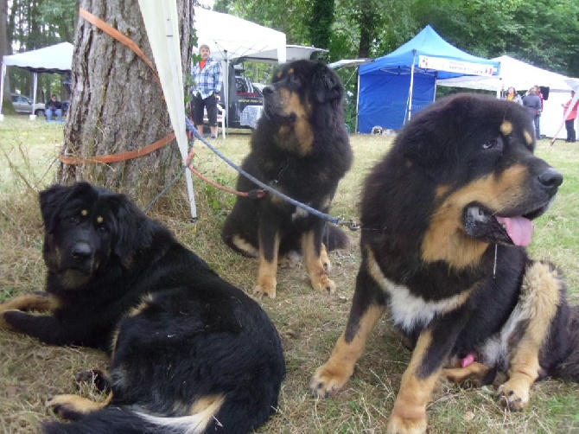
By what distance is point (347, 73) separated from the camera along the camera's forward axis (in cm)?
2656

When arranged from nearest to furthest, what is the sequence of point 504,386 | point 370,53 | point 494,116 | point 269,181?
1. point 494,116
2. point 504,386
3. point 269,181
4. point 370,53

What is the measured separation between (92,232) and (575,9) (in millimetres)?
40201

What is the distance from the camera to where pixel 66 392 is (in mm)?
2600

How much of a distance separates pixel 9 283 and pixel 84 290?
3.69ft

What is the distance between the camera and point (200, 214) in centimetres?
518

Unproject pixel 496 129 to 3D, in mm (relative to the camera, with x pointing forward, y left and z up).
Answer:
(2338, -1011, 428)

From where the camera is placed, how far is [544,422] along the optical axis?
262cm

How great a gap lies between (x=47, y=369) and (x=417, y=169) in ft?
7.80

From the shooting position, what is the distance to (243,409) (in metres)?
2.28

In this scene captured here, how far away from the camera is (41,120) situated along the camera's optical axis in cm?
2288

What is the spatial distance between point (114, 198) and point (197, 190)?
2.36m

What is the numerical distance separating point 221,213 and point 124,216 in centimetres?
252

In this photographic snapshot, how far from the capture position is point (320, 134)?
14.3 ft

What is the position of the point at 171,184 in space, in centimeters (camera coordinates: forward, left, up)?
(475, 117, 32)

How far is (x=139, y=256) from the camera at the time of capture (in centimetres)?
315

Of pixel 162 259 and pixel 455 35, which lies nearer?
pixel 162 259

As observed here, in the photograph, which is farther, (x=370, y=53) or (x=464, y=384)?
(x=370, y=53)

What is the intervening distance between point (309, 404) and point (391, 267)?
0.89 meters

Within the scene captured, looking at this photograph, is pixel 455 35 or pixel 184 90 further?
pixel 455 35

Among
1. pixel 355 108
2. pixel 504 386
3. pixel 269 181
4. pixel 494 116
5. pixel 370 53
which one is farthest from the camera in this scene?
pixel 370 53

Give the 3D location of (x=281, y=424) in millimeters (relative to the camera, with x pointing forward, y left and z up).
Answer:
(2469, 42, -1072)

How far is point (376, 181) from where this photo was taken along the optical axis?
8.85 ft
